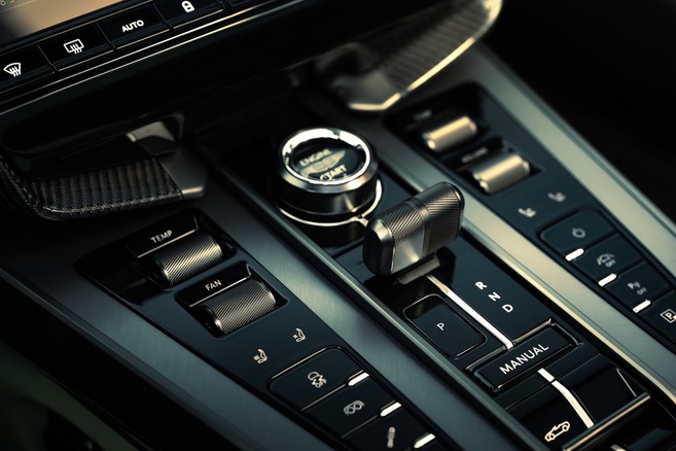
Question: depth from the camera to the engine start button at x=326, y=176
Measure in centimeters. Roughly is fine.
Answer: Estimated at 66 cm.

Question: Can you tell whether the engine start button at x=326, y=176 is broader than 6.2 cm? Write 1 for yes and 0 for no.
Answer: 0

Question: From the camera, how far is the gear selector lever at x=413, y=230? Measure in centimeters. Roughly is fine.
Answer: Approximately 62 cm.

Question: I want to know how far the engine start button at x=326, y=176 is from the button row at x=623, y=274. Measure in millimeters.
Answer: Looks like 147 mm.

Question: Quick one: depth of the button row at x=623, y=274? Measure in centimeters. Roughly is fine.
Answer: It's about 67 cm away.

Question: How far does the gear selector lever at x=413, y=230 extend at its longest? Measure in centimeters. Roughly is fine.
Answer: I'd say 5 cm.

